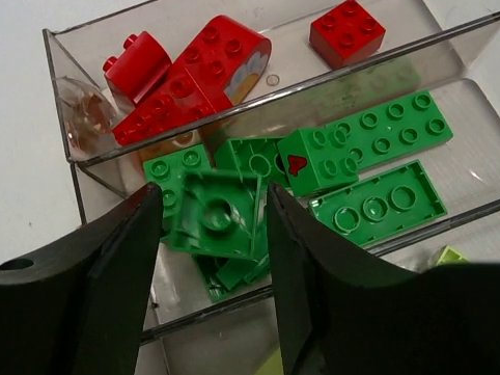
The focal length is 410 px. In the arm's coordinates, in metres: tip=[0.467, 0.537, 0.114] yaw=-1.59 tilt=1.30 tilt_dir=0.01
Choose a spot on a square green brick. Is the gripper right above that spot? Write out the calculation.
Square green brick: at (318, 162)
Going straight down, the gripper lands at: (223, 213)
Error right in the picture: about 0.044 m
Error up in the picture: about 0.030 m
Picture right, in the arm's axes = (cos(yaw), sin(yaw)) = (cos(-1.59), sin(-1.59)) = (-0.019, -1.000)
Picture up, in the arm's axes = (-sin(yaw), cos(yaw)) = (1.000, -0.019)
Move = error right * picture right + error up * picture up = 0.044 * (-0.019, -1.000) + 0.030 * (1.000, -0.019) = (0.029, -0.045) m
New position = tip + move = (0.467, 0.537) + (0.029, -0.045) = (0.496, 0.492) m
Distance to move = sqrt(0.029^2 + (-0.045)^2) = 0.054 m
Lined up (within 0.02 m)? 0.054 >= 0.02, so no
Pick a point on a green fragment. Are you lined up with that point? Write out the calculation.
Green fragment: at (392, 203)
Going straight down, the gripper lands at: (223, 213)
Error right in the picture: about 0.084 m
Error up in the picture: about 0.015 m
Picture right, in the arm's axes = (cos(yaw), sin(yaw)) = (cos(-1.59), sin(-1.59)) = (-0.019, -1.000)
Picture up, in the arm's axes = (-sin(yaw), cos(yaw)) = (1.000, -0.019)
Move = error right * picture right + error up * picture up = 0.084 * (-0.019, -1.000) + 0.015 * (1.000, -0.019) = (0.013, -0.084) m
New position = tip + move = (0.467, 0.537) + (0.013, -0.084) = (0.480, 0.453) m
Distance to move = sqrt(0.013^2 + (-0.084)^2) = 0.085 m
Lined up (within 0.02 m)? 0.085 >= 0.02, so no
